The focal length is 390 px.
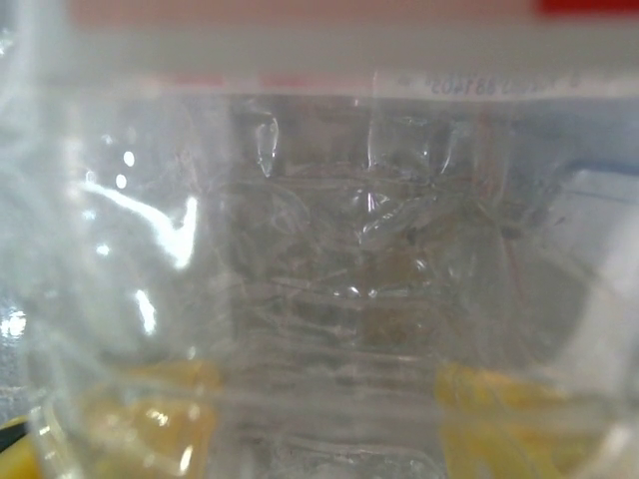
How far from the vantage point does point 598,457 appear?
57 millimetres
